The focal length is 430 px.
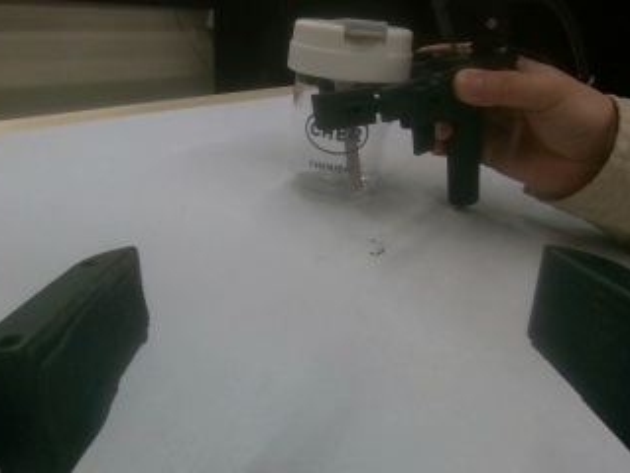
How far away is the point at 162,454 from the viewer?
14.0 cm

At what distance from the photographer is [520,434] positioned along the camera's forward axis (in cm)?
17.0

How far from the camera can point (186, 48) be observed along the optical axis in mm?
1697

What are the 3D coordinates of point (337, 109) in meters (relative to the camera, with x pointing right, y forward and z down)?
(0.014, 0.269, -0.080)

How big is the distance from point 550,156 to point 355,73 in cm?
14.5

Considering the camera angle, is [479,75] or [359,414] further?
[479,75]

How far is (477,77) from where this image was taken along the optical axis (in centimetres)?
24.8

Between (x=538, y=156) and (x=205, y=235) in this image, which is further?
(x=538, y=156)

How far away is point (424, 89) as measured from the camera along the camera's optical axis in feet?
0.836

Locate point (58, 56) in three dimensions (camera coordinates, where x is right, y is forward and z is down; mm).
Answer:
(-844, 1354, -592)

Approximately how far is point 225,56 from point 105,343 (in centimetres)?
176.6

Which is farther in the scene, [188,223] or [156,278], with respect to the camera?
[188,223]

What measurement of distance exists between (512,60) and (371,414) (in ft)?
0.765

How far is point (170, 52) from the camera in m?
1.653

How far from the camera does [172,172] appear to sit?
13.08 inches

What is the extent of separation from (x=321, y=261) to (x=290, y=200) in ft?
0.261

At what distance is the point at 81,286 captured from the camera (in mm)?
71

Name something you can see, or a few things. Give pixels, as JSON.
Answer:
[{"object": "clear jar", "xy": [339, 148]}]
